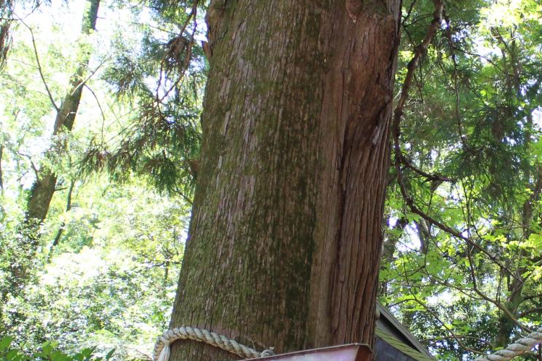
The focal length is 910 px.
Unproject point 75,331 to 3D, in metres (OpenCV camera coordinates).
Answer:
(-2.27, 1.79, 11.04)

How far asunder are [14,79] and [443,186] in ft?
24.6

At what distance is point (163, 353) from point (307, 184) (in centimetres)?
94

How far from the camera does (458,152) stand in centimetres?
783

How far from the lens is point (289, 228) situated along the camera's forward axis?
12.4ft

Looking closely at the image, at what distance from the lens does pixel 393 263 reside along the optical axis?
12.2 meters

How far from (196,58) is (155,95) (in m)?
0.61

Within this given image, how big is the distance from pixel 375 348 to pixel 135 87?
2.84m

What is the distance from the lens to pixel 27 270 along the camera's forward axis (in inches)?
488

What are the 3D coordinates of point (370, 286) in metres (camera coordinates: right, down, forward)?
(0.48, 0.52, 4.38)

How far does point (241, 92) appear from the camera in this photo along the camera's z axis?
4158 mm

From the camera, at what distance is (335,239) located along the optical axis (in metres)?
4.10

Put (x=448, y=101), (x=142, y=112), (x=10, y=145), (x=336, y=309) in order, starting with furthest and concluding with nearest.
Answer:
(x=10, y=145)
(x=448, y=101)
(x=142, y=112)
(x=336, y=309)

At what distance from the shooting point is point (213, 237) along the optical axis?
3.78 m

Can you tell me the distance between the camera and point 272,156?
3906mm

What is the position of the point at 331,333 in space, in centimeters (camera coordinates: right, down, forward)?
(26, 67, 396)

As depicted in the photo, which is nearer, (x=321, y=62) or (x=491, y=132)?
(x=321, y=62)

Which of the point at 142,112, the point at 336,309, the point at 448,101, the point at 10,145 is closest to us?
the point at 336,309

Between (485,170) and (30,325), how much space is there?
6015mm

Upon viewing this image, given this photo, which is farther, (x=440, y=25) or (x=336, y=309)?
(x=440, y=25)

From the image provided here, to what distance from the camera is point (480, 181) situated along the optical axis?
7.65m

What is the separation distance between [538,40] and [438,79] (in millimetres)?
1139

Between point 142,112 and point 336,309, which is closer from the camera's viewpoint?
point 336,309
